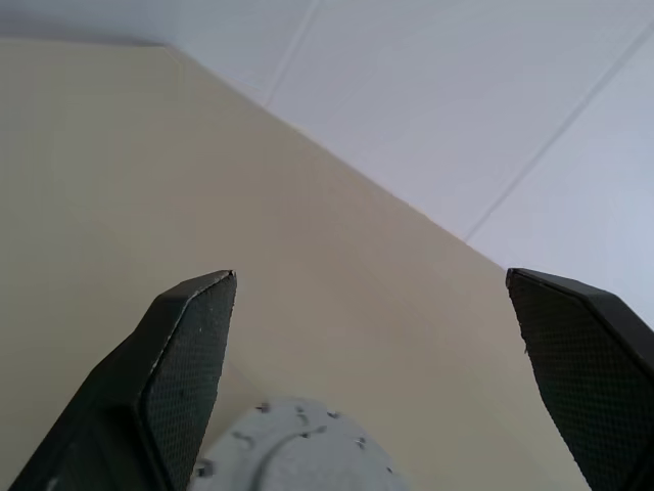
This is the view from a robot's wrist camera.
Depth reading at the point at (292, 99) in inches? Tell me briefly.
The depth of the point at (292, 99) is 23.1 inches.
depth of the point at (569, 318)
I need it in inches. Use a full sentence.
The camera is separated from the point at (569, 318) by 3.0 inches.
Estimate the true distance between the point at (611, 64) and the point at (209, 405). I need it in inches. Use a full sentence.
The actual distance between the point at (611, 64) and the point at (209, 405) is close to 24.6 inches.
